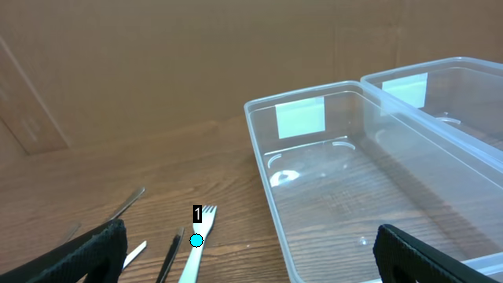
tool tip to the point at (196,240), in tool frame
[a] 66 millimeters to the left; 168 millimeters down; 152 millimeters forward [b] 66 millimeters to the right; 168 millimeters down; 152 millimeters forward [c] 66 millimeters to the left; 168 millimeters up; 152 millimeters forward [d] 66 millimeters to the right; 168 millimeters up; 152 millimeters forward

a

